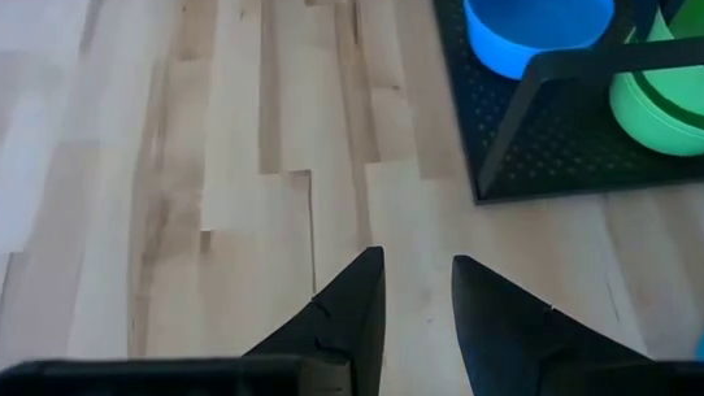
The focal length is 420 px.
Could you estimate how far the spot at pixel (604, 101) is from the camera in m?
=> 0.348 meters
dist the spot at pixel (251, 109) to the spot at pixel (325, 355) in m?
=> 0.341 meters
How much extra depth does the spot at pixel (66, 107) have over the spot at pixel (325, 355) in m?
=> 0.332 meters
does the spot at pixel (251, 109) sit further than 0.73 meters away from the lens
=> no
I'm wondering how far the spot at pixel (543, 77) is from the spot at pixel (85, 156). Use m.
=> 0.362 meters
Camera distance of the spot at pixel (85, 156) in m?
=> 0.369 meters
